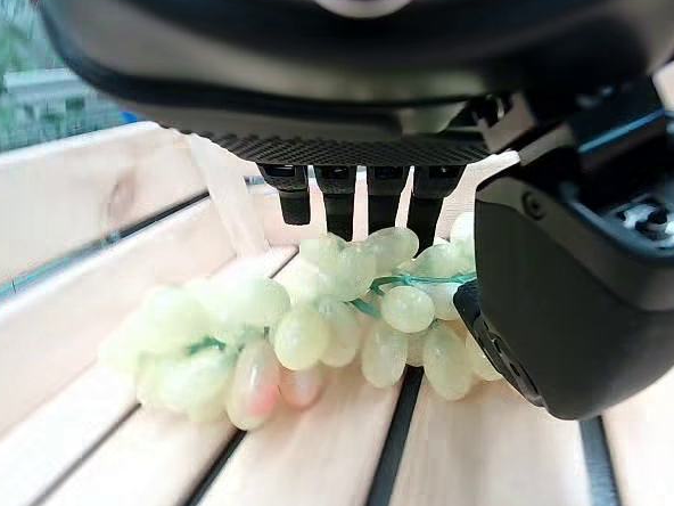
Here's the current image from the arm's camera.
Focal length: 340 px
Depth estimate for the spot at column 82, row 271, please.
228 millimeters.
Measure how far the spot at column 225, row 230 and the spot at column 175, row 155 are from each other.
75 millimeters.
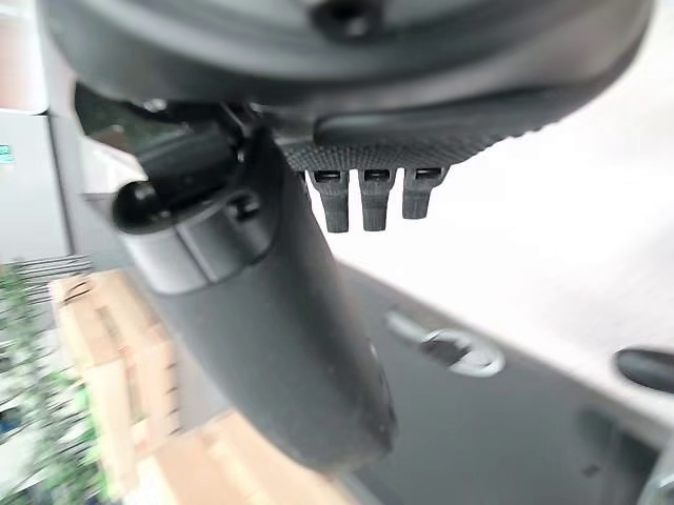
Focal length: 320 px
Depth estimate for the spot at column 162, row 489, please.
343 millimeters.
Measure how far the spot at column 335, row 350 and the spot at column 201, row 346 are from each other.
28 millimeters.
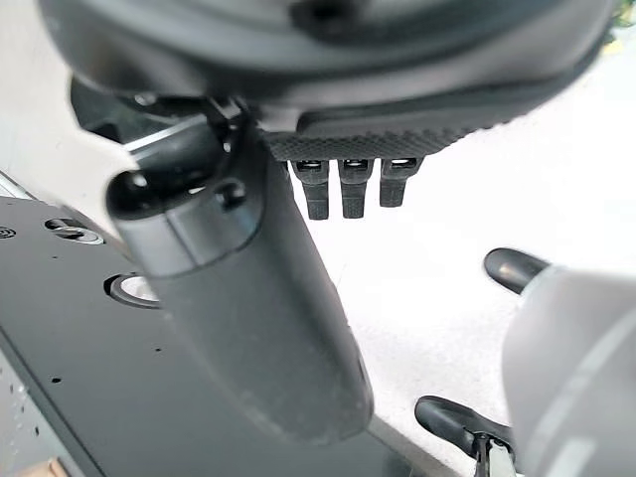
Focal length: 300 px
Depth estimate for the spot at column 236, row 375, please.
66 millimeters.
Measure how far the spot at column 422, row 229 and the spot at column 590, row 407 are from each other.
408 millimeters.
